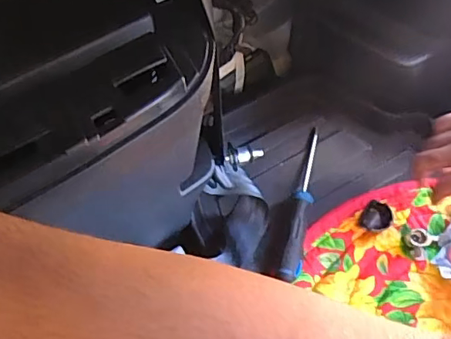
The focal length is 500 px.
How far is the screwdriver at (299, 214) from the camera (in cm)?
61.0
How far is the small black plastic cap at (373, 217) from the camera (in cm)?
59.2
